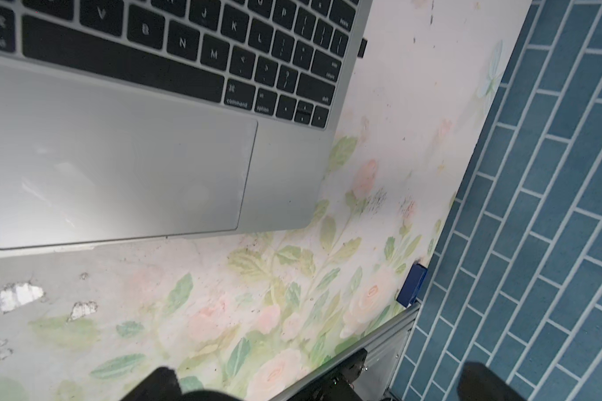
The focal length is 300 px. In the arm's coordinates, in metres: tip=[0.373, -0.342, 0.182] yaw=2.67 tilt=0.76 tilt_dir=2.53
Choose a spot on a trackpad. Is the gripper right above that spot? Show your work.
Trackpad: pixel (112, 163)
Spot straight below the gripper: (155, 185)
Offset right in the image ≈ -0.017 m
Offset up in the image ≈ 0.020 m
Image right, in the arm's axes = (cos(yaw), sin(yaw)) = (cos(2.67), sin(2.67)) = (-0.891, 0.454)
Image up, in the arm's axes = (-sin(yaw), cos(yaw)) = (-0.454, -0.891)
Move = offset right * image right + offset up * image up = -0.017 * (-0.891, 0.454) + 0.020 * (-0.454, -0.891) = (0.006, -0.026) m
Target = tip + move = (0.373, -0.342) + (0.006, -0.026) = (0.379, -0.368) m
Length of the move = sqrt(0.006^2 + (-0.026)^2) = 0.027 m
Lined up (within 0.02 m)? 0.027 >= 0.02, so no
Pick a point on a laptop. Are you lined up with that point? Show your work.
Laptop: pixel (130, 58)
Spot straight below the gripper: (155, 185)
Offset right in the image ≈ 0.006 m (as if seen from straight overhead; perspective puts the point's pixel left of the landing spot)
Offset up in the image ≈ 0.070 m
Image right, in the arm's axes = (cos(yaw), sin(yaw)) = (cos(2.67), sin(2.67)) = (-0.891, 0.454)
Image up, in the arm's axes = (-sin(yaw), cos(yaw)) = (-0.454, -0.891)
Move = offset right * image right + offset up * image up = 0.006 * (-0.891, 0.454) + 0.070 * (-0.454, -0.891) = (-0.037, -0.060) m
Target = tip + move = (0.373, -0.342) + (-0.037, -0.060) = (0.336, -0.402) m
Length of the move = sqrt((-0.037)^2 + (-0.060)^2) = 0.070 m
Lined up (within 0.02 m)? 0.070 >= 0.02, so no
